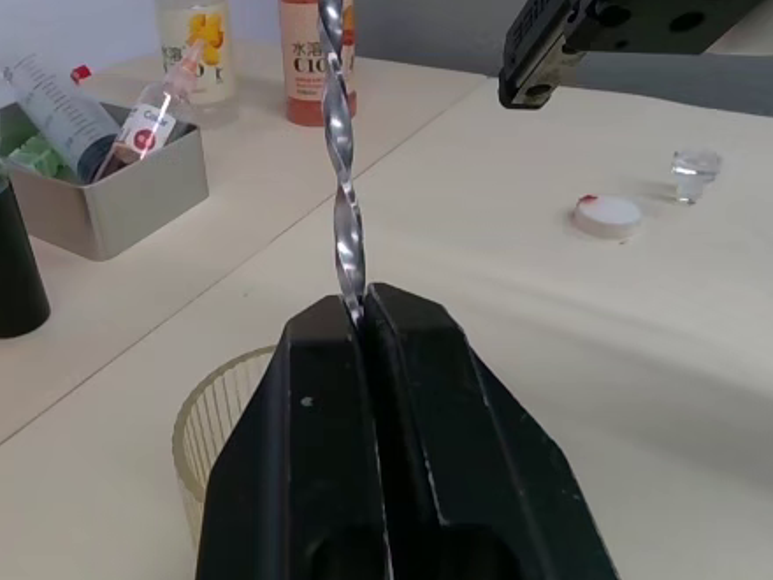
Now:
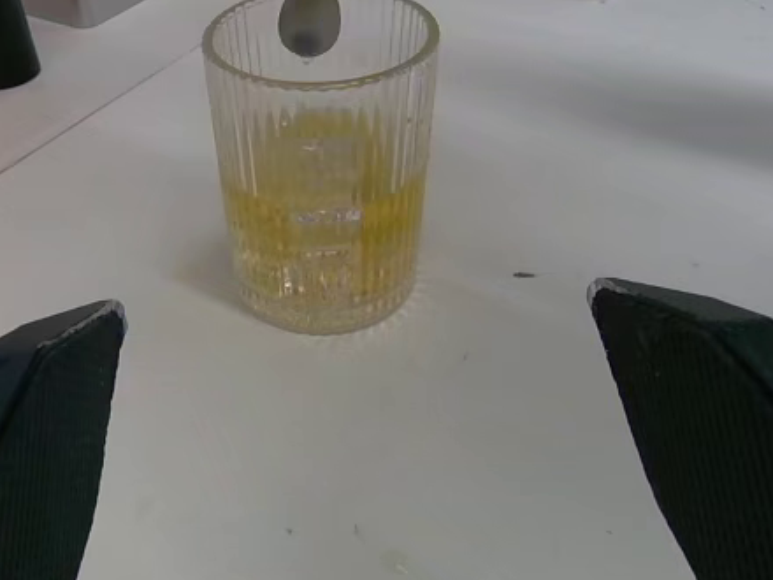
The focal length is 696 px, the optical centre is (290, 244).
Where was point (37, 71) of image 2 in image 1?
[47, 315]
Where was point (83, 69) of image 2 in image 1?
[92, 313]
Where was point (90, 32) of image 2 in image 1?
[106, 265]
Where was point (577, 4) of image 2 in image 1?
[596, 246]
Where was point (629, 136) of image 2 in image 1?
[652, 433]
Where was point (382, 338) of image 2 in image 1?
out of view
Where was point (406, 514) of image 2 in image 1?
out of view
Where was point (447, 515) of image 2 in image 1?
out of view
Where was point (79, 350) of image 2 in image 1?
on the gripper
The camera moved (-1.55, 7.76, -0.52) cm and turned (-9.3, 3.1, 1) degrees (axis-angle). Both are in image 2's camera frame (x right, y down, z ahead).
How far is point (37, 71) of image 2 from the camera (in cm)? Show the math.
Match in image 1: (47, 315)
Lens distortion: small
With the camera's turn undone = (47, 315) rotated by (9.3, -3.1, -1) degrees = (5, 207)
Shift in y = 207 - 71 = 136 px
Pixels from centre = 207 - 244 = -37 px
Depth = (focal length * move down - pixels from centre * move ahead) / shift = (696 * 7.76 - (-37) * (-0.52)) / 136 = (5400.96 - 19.24) / 136 = 5381.72 / 136 = 39.6 cm
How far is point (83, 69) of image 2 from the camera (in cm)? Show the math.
Match in image 1: (92, 313)
Lens distortion: small
With the camera's turn undone = (92, 313) rotated by (9.3, -3.1, -1) degrees = (52, 204)
Shift in y = 204 - 69 = 135 px
Pixels from centre = 204 - 244 = -40 px
Depth = (focal length * move down - pixels from centre * move ahead) / shift = (696 * 7.76 - (-40) * (-0.52)) / 135 = (5400.96 - 20.8) / 135 = 5380.16 / 135 = 39.9 cm
